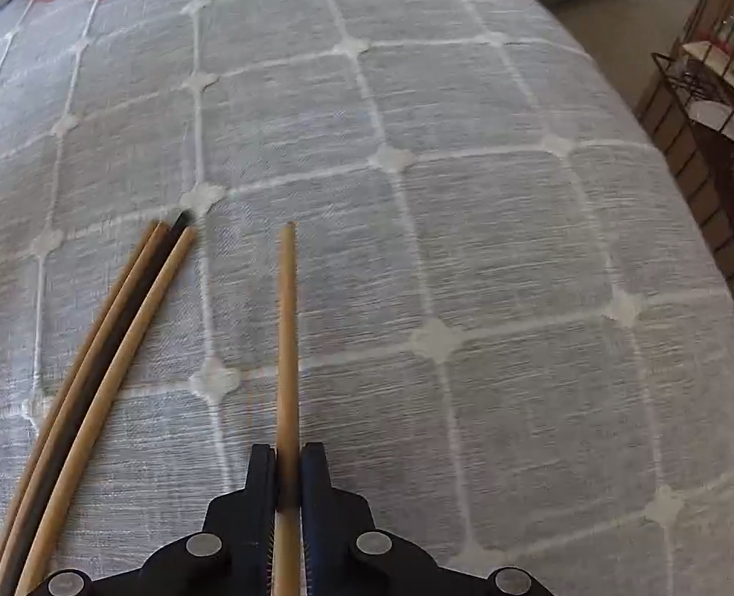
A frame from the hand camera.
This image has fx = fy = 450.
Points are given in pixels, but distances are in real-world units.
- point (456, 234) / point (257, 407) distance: 9cm
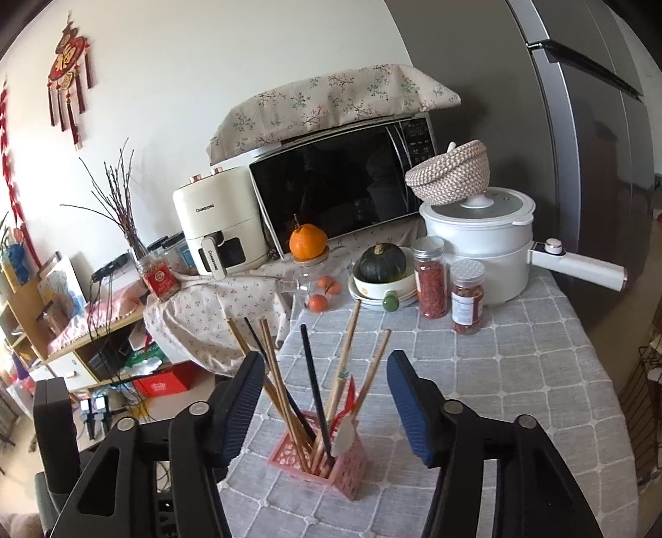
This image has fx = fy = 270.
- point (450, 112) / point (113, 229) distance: 132cm
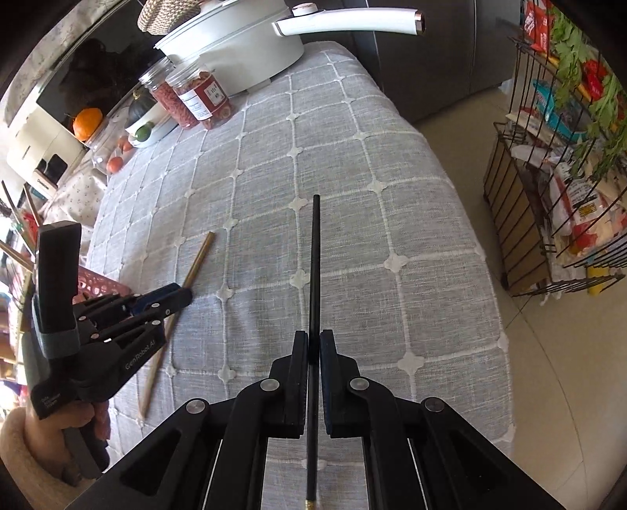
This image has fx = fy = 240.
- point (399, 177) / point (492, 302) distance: 13cm
